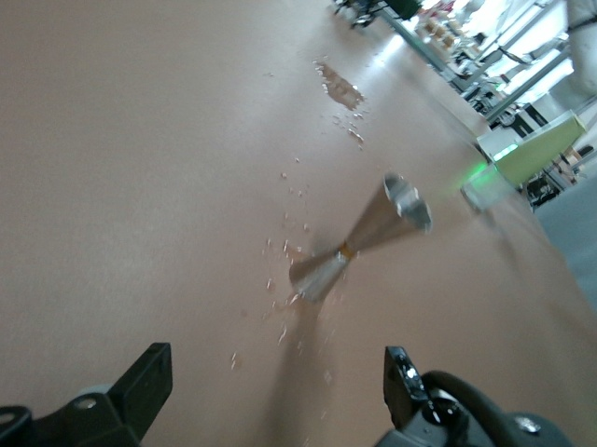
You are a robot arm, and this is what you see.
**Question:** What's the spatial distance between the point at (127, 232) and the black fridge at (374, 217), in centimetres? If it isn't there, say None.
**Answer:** None

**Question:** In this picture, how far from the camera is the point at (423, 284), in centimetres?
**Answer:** 44.0 cm

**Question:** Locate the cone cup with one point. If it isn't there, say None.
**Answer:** (364, 240)

